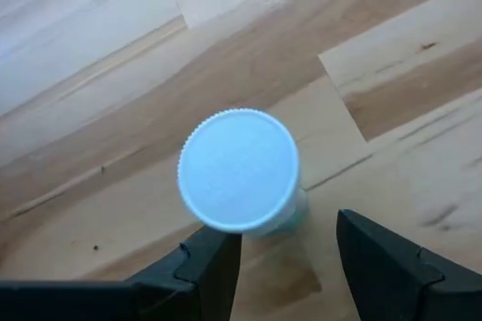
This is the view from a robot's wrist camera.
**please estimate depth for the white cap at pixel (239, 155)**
About 6.6 cm.

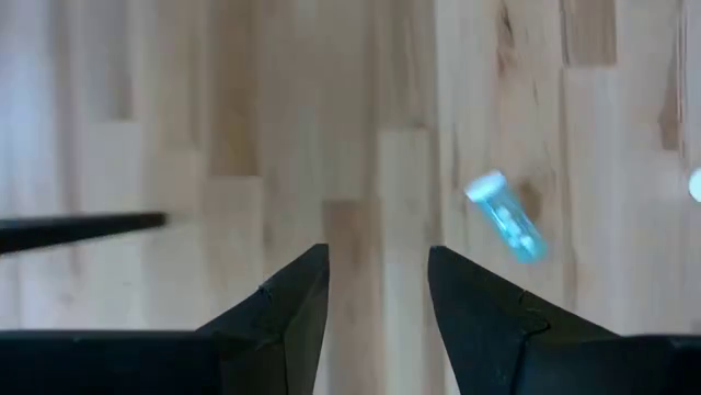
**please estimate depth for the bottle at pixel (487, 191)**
About 25.6 cm.

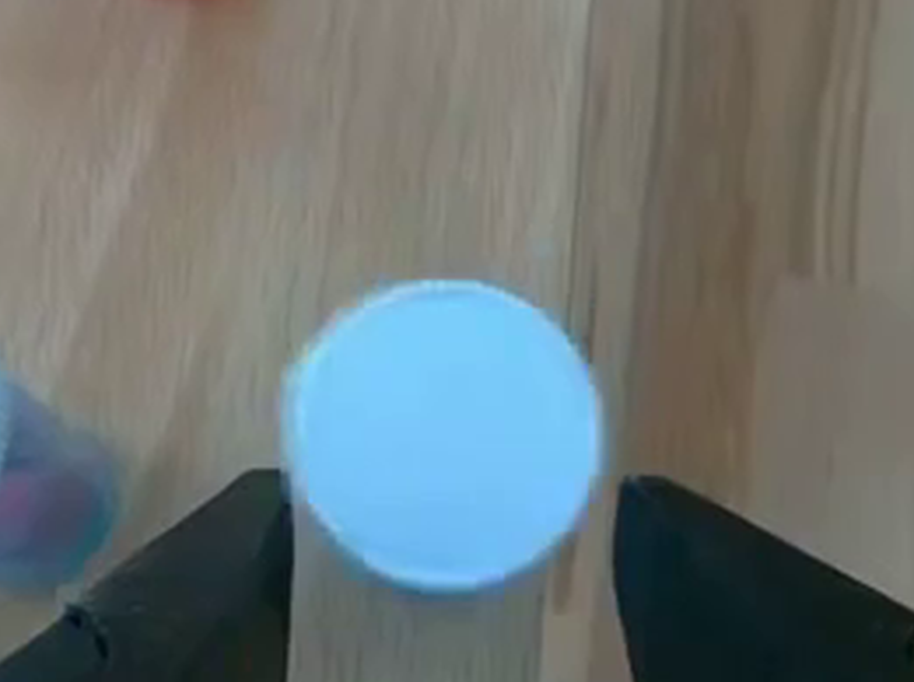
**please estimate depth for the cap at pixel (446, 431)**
About 9.8 cm.

